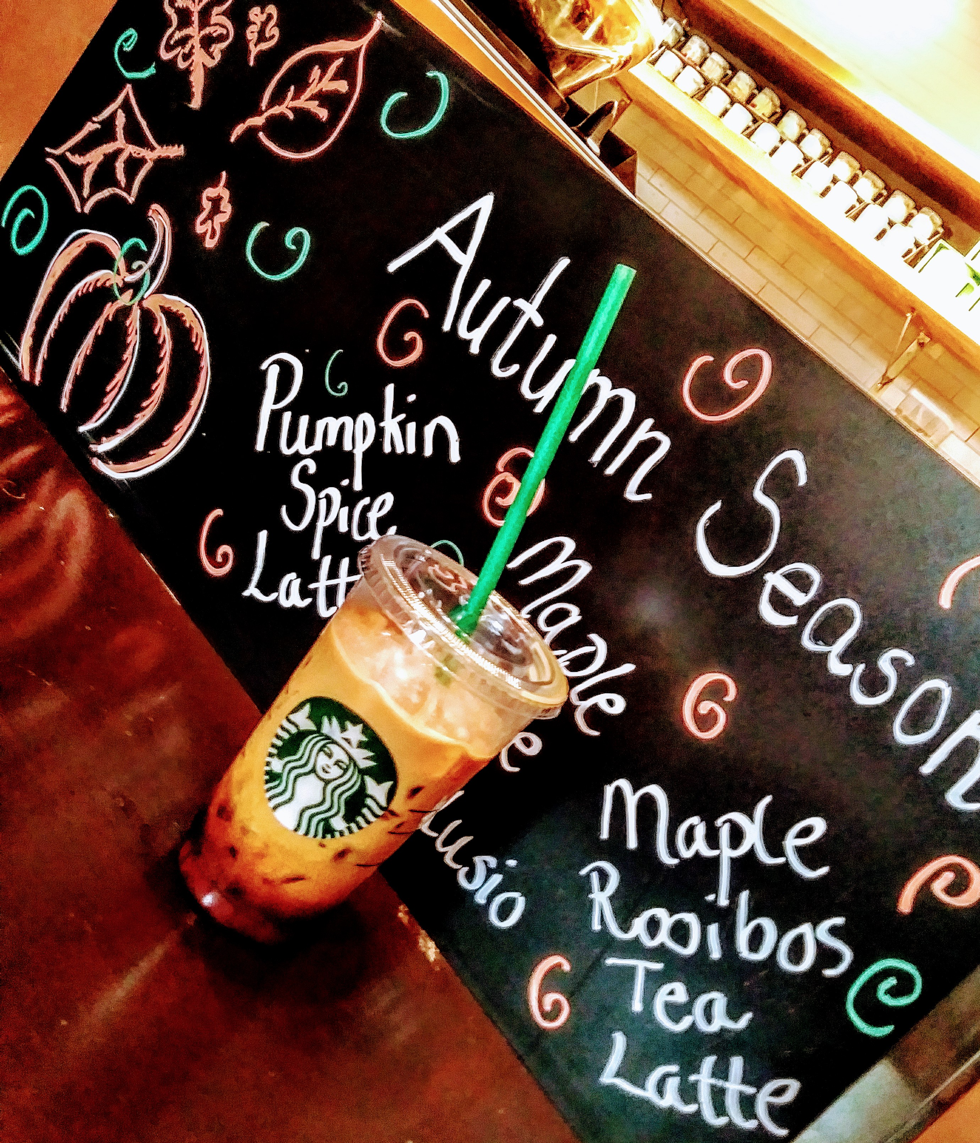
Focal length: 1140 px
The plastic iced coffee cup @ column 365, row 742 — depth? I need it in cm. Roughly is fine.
Roughly 40cm
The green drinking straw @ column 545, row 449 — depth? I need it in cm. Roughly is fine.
Roughly 39cm
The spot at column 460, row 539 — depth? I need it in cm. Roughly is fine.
Roughly 52cm
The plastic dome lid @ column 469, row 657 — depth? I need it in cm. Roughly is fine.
Roughly 39cm
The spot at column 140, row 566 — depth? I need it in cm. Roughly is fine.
Roughly 58cm
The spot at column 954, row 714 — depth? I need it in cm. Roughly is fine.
Roughly 43cm
